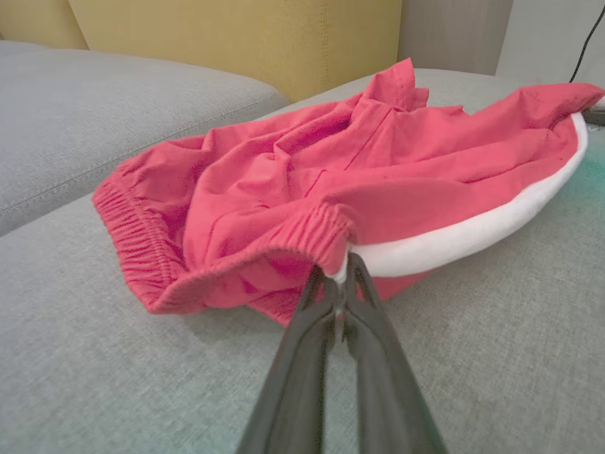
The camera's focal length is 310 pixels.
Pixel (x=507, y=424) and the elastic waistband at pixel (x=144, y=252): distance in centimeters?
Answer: About 16.6 cm, straight-line.
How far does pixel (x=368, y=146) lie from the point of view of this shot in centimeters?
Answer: Its depth is about 21.4 cm.
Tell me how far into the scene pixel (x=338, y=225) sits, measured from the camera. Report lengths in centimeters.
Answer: The depth is 10.6 cm.
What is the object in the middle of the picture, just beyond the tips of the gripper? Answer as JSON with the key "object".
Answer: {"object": "garment"}
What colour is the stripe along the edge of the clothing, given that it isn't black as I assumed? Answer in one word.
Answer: White
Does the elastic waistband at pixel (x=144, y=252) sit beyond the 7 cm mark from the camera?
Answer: yep
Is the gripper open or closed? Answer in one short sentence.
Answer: The gripper is closed or nearly closed, with its tips close together.
